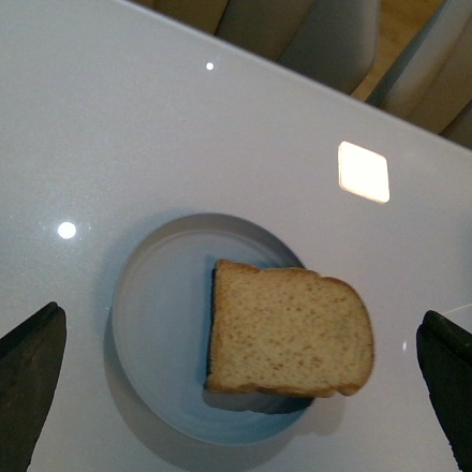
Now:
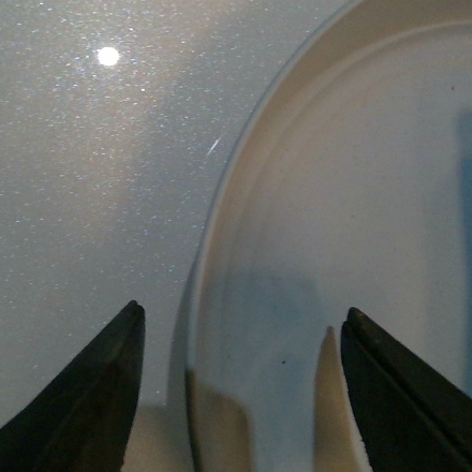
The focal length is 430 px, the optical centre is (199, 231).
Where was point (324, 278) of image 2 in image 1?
[158, 299]
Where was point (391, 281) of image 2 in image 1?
[180, 303]
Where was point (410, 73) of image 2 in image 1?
[189, 243]
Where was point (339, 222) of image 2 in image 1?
[164, 284]
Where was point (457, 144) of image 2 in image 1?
[205, 265]
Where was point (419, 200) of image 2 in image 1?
[191, 280]
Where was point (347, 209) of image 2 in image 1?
[167, 280]
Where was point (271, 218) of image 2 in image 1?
[143, 280]
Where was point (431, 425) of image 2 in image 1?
on the gripper
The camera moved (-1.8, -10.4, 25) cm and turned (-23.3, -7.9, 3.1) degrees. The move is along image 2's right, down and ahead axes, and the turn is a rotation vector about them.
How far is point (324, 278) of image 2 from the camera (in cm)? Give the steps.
Match in image 1: (158, 299)
Lens distortion: small
Corrected for the turn = (158, 299) rotated by (23.3, 7.9, -3.1) degrees = (217, 122)
Shift in y = 122 − 278 = -156 px
Pixels from centre = 122 − 231 = -109 px
Depth = (focal length × move down − pixels from centre × move ahead) ÷ shift = (430 × (-10.4) − (-109) × 25) ÷ (-156) = (-4472 − (-2725)) ÷ (-156) = -1747 ÷ (-156) = 11.2 cm
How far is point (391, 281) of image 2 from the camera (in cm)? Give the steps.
Match in image 1: (180, 303)
Lens distortion: small
Corrected for the turn = (180, 303) rotated by (23.3, 7.9, -3.1) degrees = (240, 124)
Shift in y = 124 − 281 = -157 px
Pixels from centre = 124 − 231 = -107 px
Depth = (focal length × move down − pixels from centre × move ahead) ÷ shift = (430 × (-10.4) − (-107) × 25) ÷ (-157) = (-4472 − (-2675)) ÷ (-157) = -1797 ÷ (-157) = 11.4 cm
